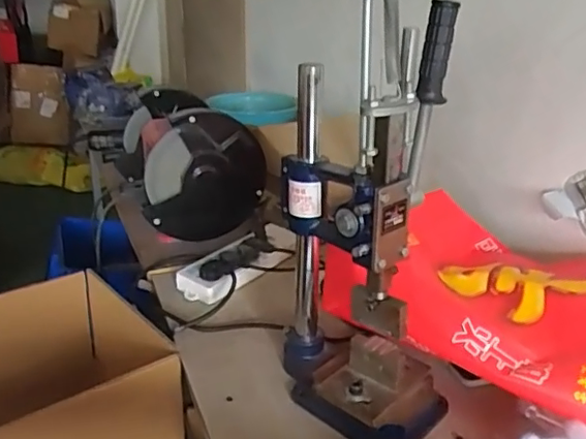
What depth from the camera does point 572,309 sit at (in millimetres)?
647

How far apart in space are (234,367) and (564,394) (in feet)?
1.269

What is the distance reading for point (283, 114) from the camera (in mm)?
1751

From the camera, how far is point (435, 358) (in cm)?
71.2

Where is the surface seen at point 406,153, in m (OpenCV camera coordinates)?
(0.114, -0.067, 0.571)

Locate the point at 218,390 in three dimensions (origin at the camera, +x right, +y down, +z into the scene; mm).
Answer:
(-87, 200, 697)

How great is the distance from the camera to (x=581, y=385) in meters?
0.555

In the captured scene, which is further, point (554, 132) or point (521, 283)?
point (554, 132)

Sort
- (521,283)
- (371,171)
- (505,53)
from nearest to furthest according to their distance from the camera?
(371,171), (521,283), (505,53)

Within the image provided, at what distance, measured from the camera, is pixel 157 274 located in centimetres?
96.7

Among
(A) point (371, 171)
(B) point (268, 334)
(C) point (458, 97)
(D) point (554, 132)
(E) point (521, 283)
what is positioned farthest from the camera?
(C) point (458, 97)

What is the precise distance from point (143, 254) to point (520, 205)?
0.696 meters

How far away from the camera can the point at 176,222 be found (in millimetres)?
1045

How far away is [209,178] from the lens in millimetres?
1030

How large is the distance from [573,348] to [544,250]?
0.425 metres

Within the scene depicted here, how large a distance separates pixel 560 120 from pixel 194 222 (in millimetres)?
657

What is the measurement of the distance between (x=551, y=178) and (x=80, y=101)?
1.655 metres

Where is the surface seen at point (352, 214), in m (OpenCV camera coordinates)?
(0.060, -0.006, 0.569)

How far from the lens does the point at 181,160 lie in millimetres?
1011

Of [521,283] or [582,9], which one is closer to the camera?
[521,283]

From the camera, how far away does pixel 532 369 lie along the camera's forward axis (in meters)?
0.588

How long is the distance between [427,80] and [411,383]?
33.9 cm

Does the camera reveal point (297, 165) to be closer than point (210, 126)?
Yes
